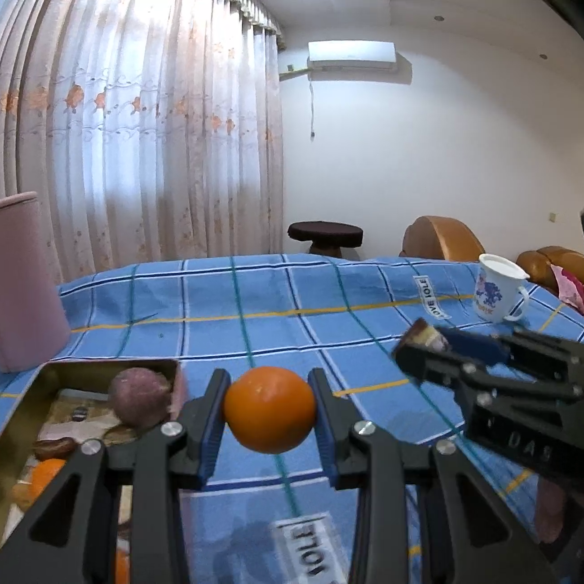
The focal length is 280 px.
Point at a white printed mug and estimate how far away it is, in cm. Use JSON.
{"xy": [499, 282], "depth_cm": 32.7}
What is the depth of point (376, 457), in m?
0.063
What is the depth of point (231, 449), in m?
0.187
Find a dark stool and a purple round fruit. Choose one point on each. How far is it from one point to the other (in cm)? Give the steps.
Dark stool: pixel (327, 236), depth ≈ 198.4 cm
Purple round fruit: pixel (140, 394), depth ≈ 18.1 cm
Gap across the image ≈ 80.5 cm
Depth gap = 198.4 - 18.1 = 180.3 cm
Total distance = sqrt(gap across the image^2 + depth gap^2) = sqrt(80.5^2 + 180.3^2) = 197.5 cm
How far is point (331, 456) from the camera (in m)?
0.072
